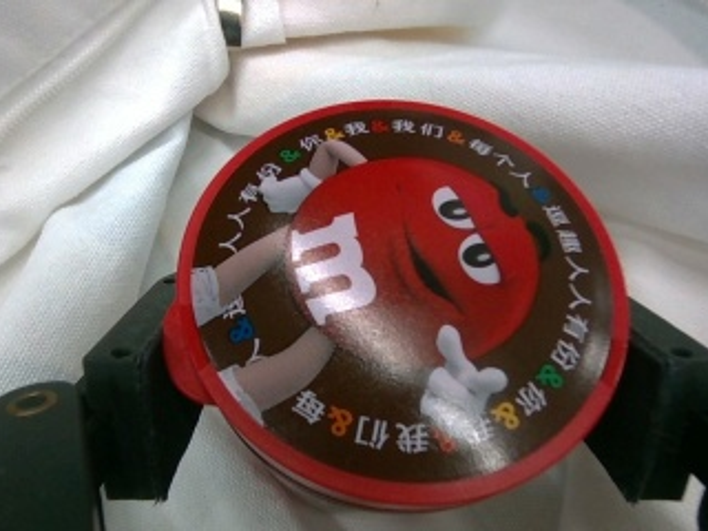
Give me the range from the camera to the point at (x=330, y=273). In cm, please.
6.8
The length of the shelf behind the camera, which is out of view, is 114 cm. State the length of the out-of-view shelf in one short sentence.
The shelf is 114 cm long.
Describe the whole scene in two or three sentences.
A round container with a printed lid sits on rumpled white fabric. Black gripper parts are visible on its left and right sides. A small shiny metallic item is partly visible near the top edge, among the folds.
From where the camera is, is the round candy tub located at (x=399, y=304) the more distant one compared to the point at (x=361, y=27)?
No
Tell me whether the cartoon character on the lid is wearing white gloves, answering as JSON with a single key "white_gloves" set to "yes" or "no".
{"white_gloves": "yes"}
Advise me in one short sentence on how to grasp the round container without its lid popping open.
Grip it firmly but gently by its sides, and avoid pushing up on the tab at the edge of the lid.
